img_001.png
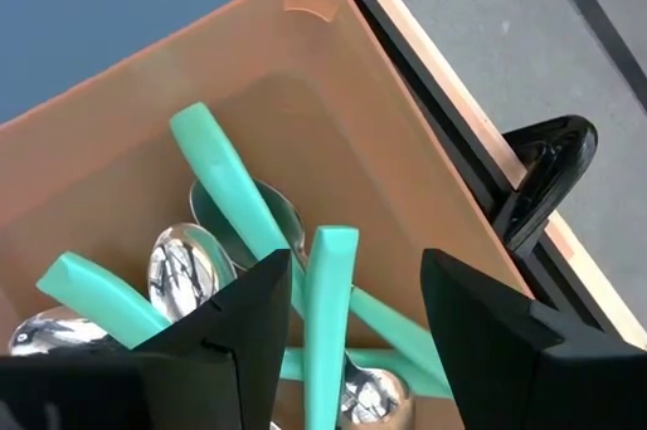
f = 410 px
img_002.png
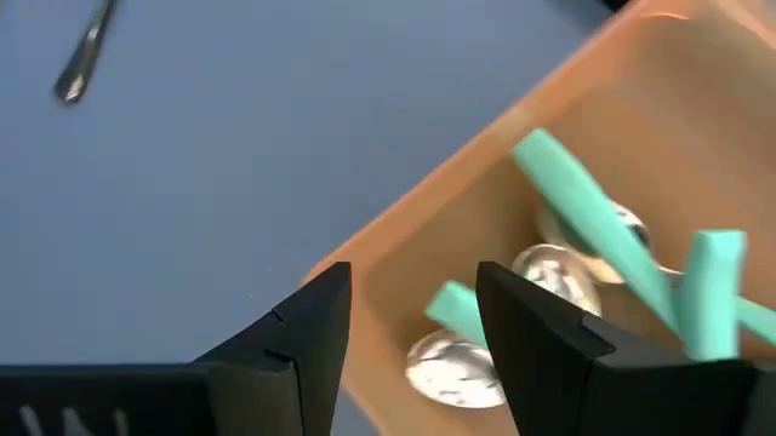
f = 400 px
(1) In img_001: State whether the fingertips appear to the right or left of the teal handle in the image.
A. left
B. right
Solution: B.
